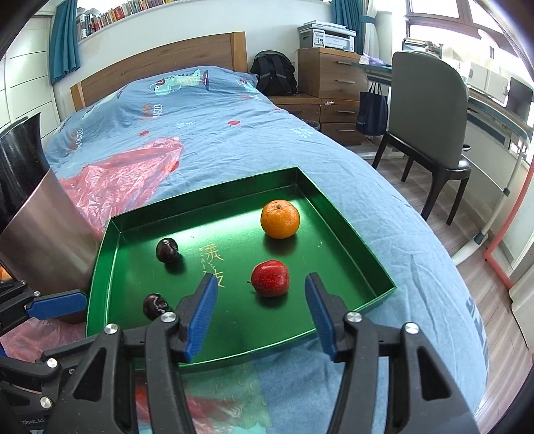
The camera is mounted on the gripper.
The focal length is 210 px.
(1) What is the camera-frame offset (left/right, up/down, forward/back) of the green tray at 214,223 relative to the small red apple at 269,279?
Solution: Left by 2.7 in; up by 1.9 in; forward by 3.8 in
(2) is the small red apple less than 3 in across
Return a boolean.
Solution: True
